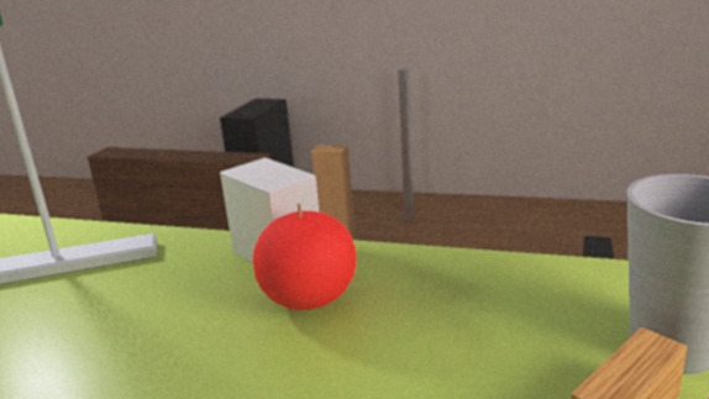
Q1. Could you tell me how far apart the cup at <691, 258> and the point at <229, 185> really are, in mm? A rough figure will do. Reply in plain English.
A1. Estimated: 359 millimeters.

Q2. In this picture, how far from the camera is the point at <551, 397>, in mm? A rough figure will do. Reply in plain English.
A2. The camera is 356 millimeters from the point at <551, 397>.

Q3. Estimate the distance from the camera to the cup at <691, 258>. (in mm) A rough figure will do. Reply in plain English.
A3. Approximately 324 millimeters.

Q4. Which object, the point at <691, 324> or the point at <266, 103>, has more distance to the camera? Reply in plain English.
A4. the point at <266, 103>

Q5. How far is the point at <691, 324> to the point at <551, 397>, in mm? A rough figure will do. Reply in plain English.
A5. Looks like 93 millimeters.

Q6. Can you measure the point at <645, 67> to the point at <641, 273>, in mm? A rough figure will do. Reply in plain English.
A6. approx 2546 millimeters

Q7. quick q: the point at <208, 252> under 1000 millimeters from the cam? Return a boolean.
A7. True

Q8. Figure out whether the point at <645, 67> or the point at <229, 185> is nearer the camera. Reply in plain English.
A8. The point at <229, 185> is in front.

